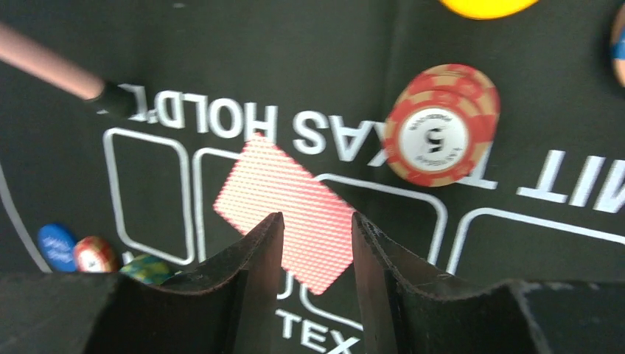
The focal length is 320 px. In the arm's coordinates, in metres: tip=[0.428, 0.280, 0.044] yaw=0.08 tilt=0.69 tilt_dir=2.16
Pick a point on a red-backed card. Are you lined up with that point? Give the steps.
Red-backed card: at (270, 186)
Spot straight below the gripper: (335, 217)
Error right in the picture ≈ -0.040 m
Error up in the picture ≈ 0.014 m
Picture right, in the arm's axes = (cos(yaw), sin(yaw)) = (cos(0.08), sin(0.08)) = (0.997, 0.080)
Picture up, in the arm's axes = (-sin(yaw), cos(yaw)) = (-0.080, 0.997)
Move = error right * picture right + error up * picture up = -0.040 * (0.997, 0.080) + 0.014 * (-0.080, 0.997) = (-0.041, 0.011) m
New position = tip + move = (0.428, 0.280) + (-0.041, 0.011) = (0.387, 0.291) m
Distance to move = sqrt((-0.041)^2 + 0.011^2) = 0.042 m
Lined up (within 0.02 m)? 0.042 >= 0.02, so no
